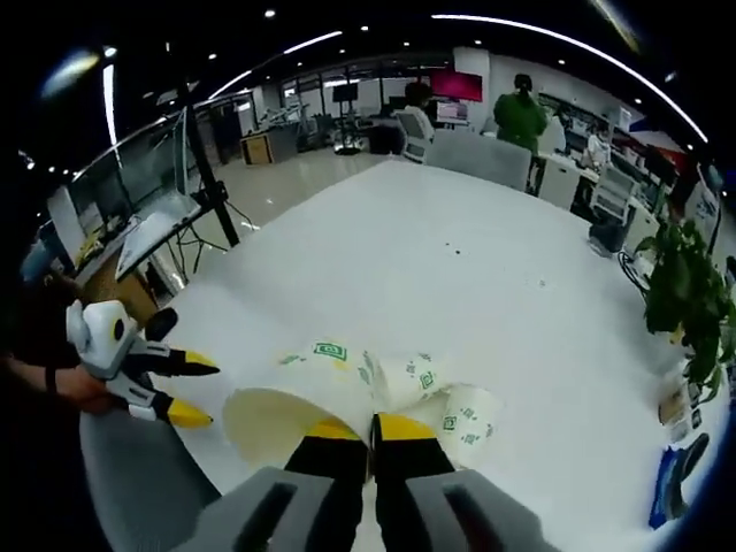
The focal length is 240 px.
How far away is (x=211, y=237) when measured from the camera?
219.5cm

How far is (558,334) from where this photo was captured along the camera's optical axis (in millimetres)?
332

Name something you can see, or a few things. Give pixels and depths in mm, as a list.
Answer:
- table cups (454, 416): 218 mm

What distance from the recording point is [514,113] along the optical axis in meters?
1.33

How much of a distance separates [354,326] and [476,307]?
0.21 metres

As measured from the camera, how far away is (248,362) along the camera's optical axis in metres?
0.34

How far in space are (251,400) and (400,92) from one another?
582.2cm

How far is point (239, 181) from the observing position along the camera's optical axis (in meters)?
3.58

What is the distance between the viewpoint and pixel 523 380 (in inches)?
11.31

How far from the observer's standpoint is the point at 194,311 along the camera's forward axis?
1.365 ft

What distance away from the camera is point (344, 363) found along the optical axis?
0.379 ft

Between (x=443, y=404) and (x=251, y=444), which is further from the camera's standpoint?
(x=443, y=404)

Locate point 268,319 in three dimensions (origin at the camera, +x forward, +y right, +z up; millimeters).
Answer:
(395, -177, -40)

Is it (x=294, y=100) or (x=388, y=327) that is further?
(x=294, y=100)

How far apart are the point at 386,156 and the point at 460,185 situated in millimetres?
3449

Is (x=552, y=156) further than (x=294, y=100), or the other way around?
(x=294, y=100)

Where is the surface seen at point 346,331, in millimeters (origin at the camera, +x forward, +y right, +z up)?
(370, -35, -55)

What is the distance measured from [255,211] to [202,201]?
228.0cm
